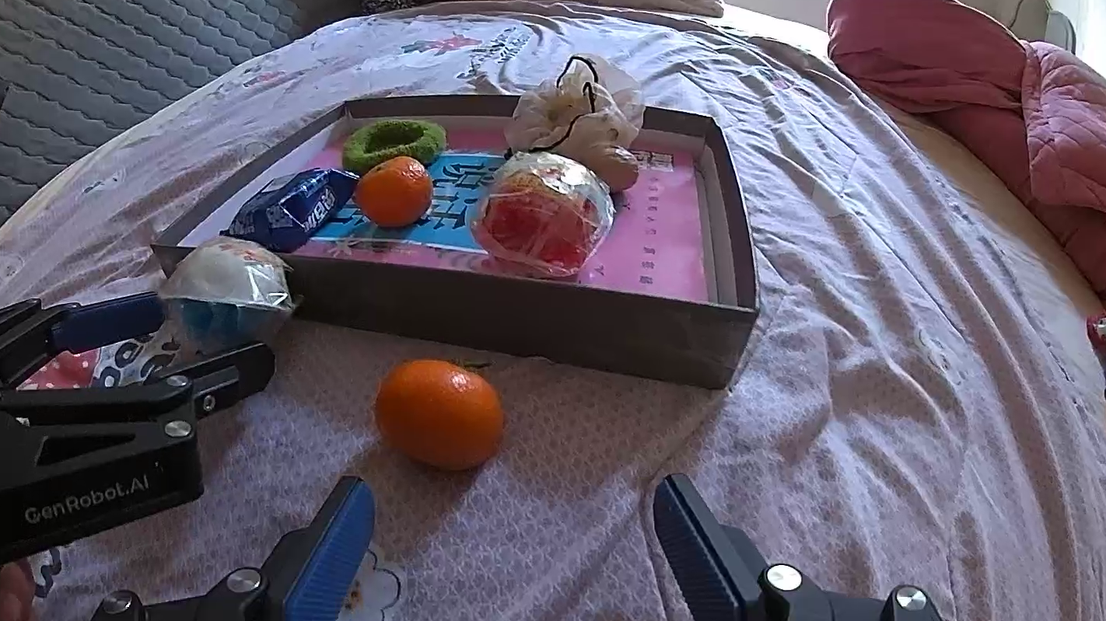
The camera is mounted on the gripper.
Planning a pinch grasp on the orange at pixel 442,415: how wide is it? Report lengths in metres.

0.039

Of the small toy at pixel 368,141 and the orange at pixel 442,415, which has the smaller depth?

orange

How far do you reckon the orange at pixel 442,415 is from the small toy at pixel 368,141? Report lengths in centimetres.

26.4

